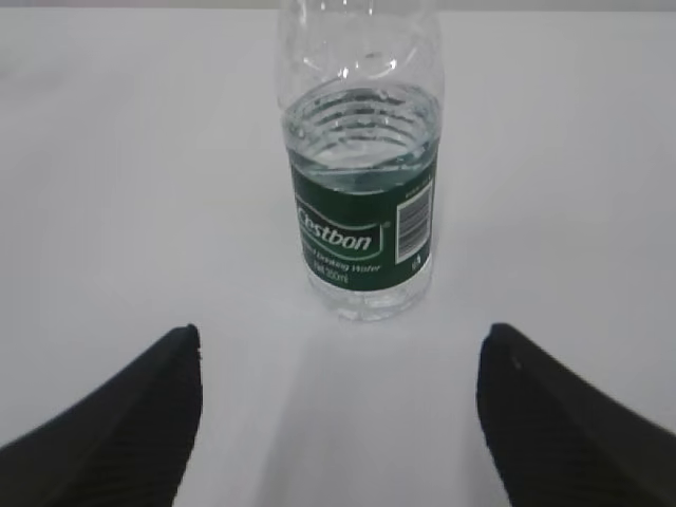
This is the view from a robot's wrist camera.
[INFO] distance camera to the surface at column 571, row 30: 43 cm.
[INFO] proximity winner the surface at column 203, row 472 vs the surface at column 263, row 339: The surface at column 203, row 472.
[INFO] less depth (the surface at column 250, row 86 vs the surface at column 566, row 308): The surface at column 566, row 308.
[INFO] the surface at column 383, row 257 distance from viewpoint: 20 cm.
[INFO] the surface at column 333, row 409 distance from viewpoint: 21 cm.
